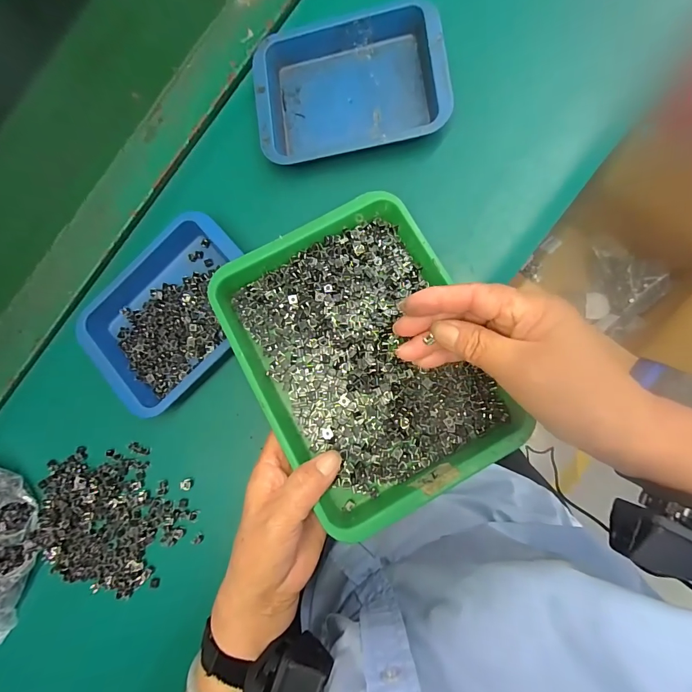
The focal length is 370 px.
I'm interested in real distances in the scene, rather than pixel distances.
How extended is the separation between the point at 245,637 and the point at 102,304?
28.8 centimetres

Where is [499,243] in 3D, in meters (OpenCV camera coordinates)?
(0.125, -0.083, 0.301)

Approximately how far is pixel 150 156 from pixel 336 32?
20.1cm

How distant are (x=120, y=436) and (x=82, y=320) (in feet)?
0.352

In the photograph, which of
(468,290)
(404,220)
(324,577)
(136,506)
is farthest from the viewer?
(324,577)

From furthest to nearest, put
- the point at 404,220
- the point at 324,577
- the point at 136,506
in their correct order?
the point at 324,577 > the point at 136,506 > the point at 404,220

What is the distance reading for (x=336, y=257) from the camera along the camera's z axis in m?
0.290

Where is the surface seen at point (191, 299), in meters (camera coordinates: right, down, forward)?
(-0.136, -0.041, 0.327)

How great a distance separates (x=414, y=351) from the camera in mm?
238

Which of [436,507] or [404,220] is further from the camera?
[436,507]

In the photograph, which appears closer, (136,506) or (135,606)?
(136,506)

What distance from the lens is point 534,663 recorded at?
190 mm

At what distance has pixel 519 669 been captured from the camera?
191 mm

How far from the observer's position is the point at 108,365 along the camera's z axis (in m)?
0.315

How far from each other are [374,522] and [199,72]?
415mm

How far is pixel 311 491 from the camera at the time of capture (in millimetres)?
237

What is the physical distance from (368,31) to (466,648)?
457 millimetres

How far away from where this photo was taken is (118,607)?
603 millimetres

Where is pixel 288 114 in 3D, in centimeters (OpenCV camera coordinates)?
(-5.2, -20.9, 33.6)

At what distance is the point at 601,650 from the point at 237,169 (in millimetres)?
417

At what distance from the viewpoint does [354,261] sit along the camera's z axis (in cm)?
29.1

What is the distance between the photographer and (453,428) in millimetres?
269

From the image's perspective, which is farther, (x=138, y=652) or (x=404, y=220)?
(x=138, y=652)
